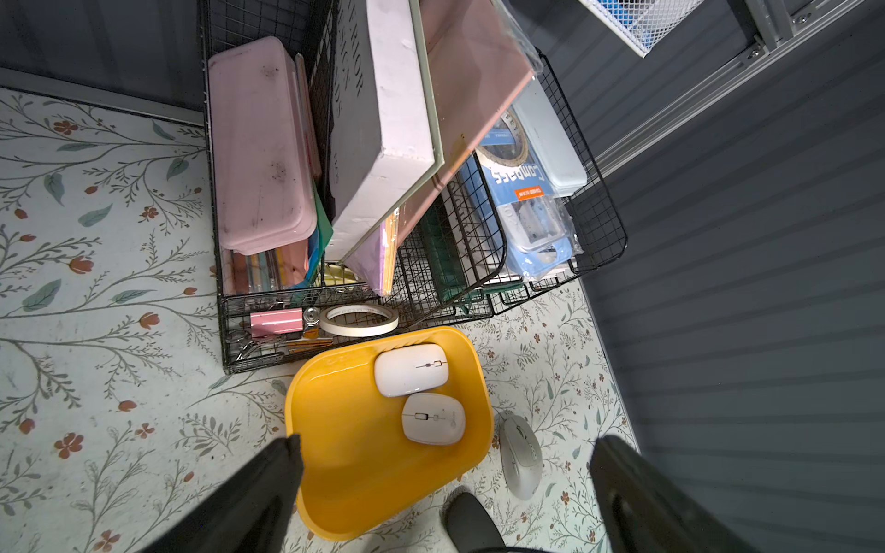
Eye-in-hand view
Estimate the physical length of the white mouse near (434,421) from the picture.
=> Along its longest axis, the white mouse near (434,421) measures 8.0 centimeters.
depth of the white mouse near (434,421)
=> The depth of the white mouse near (434,421) is 39.5 centimeters.
